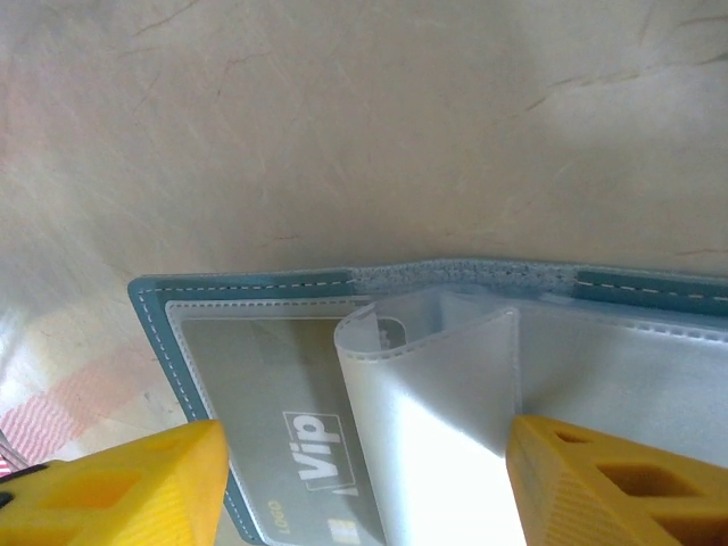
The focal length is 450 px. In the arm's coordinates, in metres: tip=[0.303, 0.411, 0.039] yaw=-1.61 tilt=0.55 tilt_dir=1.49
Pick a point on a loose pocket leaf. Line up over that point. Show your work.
Loose pocket leaf: pixel (444, 398)
Where the gripper would land: (365, 442)
Gap right in the image: about 0.014 m
Gap up in the image: about 0.015 m
Image right, in the arm's axes = (cos(yaw), sin(yaw)) = (cos(-1.61), sin(-1.61)) = (-0.039, -0.999)
Image up, in the arm's axes = (-sin(yaw), cos(yaw)) = (0.999, -0.039)
Move = gap right * image right + gap up * image up = 0.014 * (-0.039, -0.999) + 0.015 * (0.999, -0.039) = (0.014, -0.015) m
Goal = tip + move = (0.303, 0.411) + (0.014, -0.015) = (0.317, 0.396) m
Distance to move = sqrt(0.014^2 + (-0.015)^2) = 0.021 m
Lined up already (within 0.02 m)? 0.021 >= 0.02, so no
